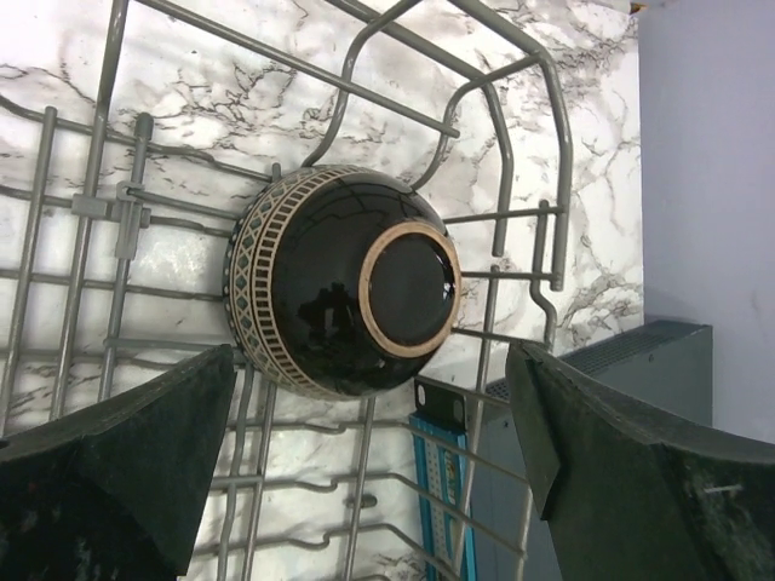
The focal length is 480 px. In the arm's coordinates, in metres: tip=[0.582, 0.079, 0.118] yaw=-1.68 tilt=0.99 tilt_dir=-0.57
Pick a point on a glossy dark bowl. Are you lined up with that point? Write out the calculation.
Glossy dark bowl: pixel (343, 269)
Where the gripper would land, going straight down: (322, 344)
Error right in the picture ~ 0.006 m
Error up in the picture ~ 0.029 m
Picture right, in the arm's axes = (cos(yaw), sin(yaw)) = (cos(-1.68), sin(-1.68)) = (-0.109, -0.994)
Picture up, in the arm's axes = (-sin(yaw), cos(yaw)) = (0.994, -0.109)
Move = error right * picture right + error up * picture up = 0.006 * (-0.109, -0.994) + 0.029 * (0.994, -0.109) = (0.028, -0.009) m
Goal = tip + move = (0.582, 0.079) + (0.028, -0.009) = (0.610, 0.070) m
Distance to move = sqrt(0.028**2 + (-0.009)**2) = 0.029 m
Lined up (within 0.02 m)? 0.029 >= 0.02, so no
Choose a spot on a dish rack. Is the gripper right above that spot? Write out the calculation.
Dish rack: pixel (133, 205)
Where the gripper would land, going straight down: (322, 344)
Error right in the picture ~ -0.058 m
Error up in the picture ~ 0.055 m
Picture right, in the arm's axes = (cos(yaw), sin(yaw)) = (cos(-1.68), sin(-1.68)) = (-0.109, -0.994)
Picture up, in the arm's axes = (-sin(yaw), cos(yaw)) = (0.994, -0.109)
Move = error right * picture right + error up * picture up = -0.058 * (-0.109, -0.994) + 0.055 * (0.994, -0.109) = (0.061, 0.052) m
Goal = tip + move = (0.582, 0.079) + (0.061, 0.052) = (0.643, 0.131) m
Distance to move = sqrt(0.061**2 + 0.052**2) = 0.080 m
Lined up (within 0.02 m)? 0.080 >= 0.02, so no
